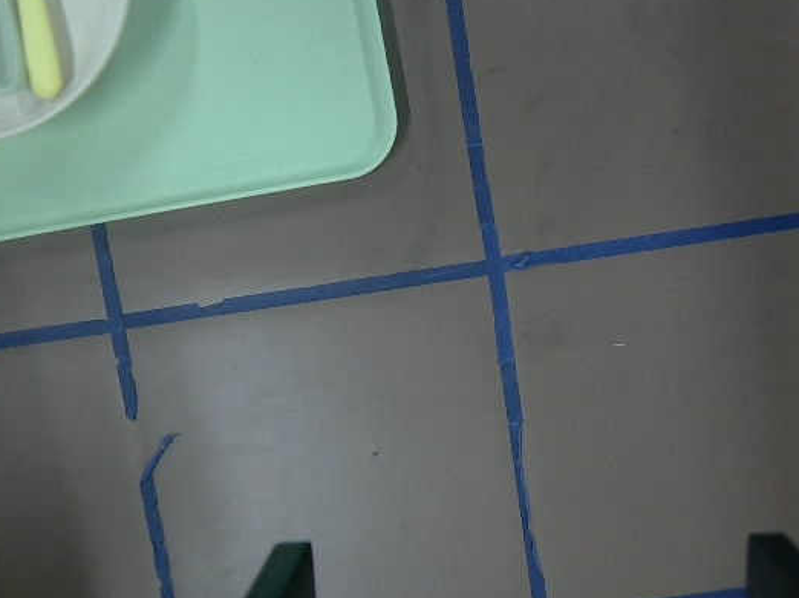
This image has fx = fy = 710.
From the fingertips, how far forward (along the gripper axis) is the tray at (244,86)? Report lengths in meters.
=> 0.297 m
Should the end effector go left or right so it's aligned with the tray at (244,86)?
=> left
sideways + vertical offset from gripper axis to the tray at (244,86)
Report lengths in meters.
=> left by 0.157 m; up by 0.160 m
